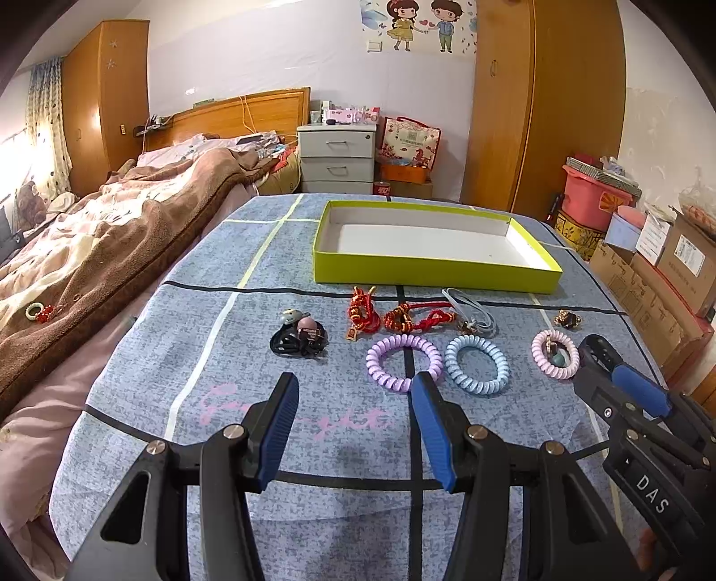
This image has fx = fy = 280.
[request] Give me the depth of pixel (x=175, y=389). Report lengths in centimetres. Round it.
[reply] 16cm
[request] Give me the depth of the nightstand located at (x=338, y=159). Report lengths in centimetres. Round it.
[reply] 124cm
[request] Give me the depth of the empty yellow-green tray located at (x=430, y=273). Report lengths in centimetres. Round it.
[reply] 25cm
